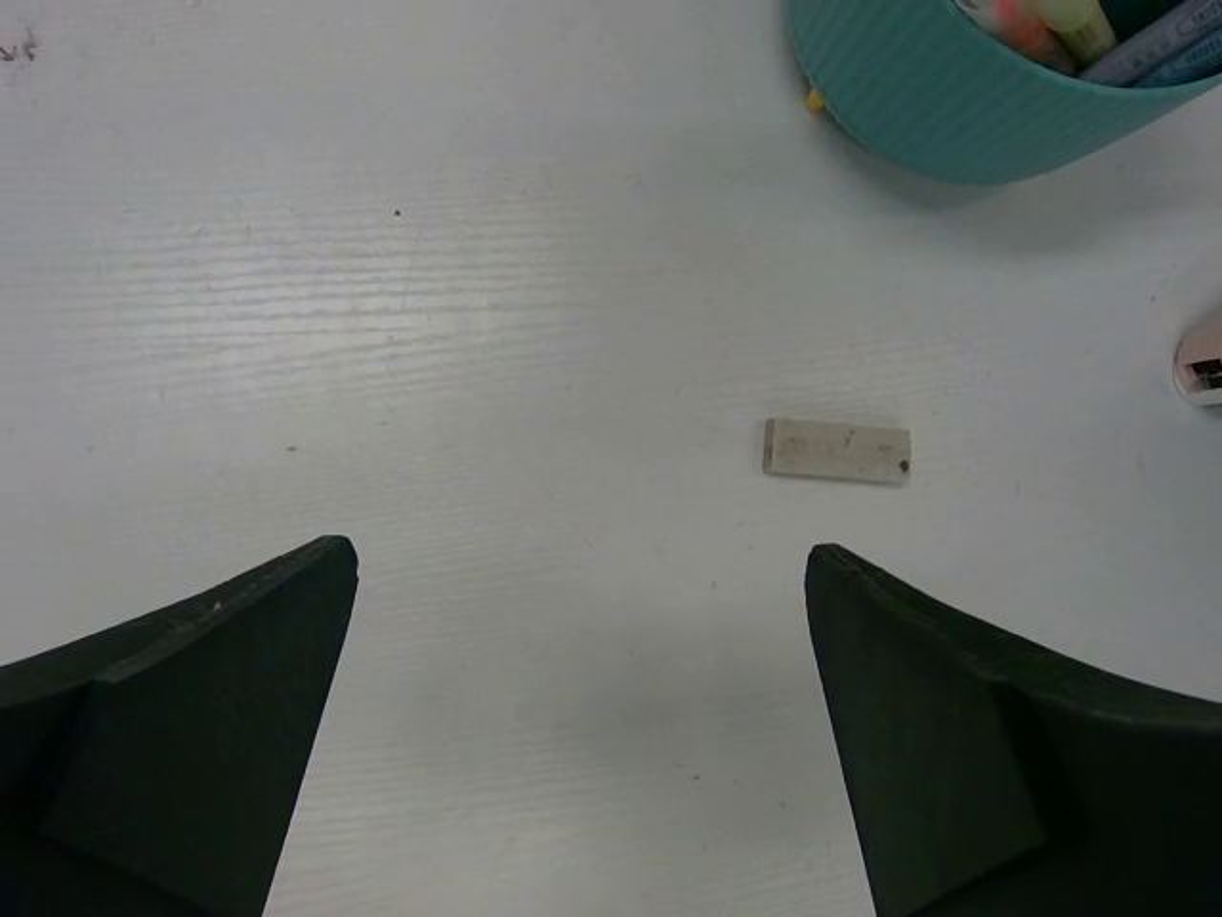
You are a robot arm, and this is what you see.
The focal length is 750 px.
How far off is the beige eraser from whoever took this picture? I'd estimate 27.6 centimetres.
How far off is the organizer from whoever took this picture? I'd estimate 22.4 centimetres.
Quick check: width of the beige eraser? I'd estimate 2.0 centimetres.
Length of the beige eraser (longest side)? 5.5 centimetres, roughly.
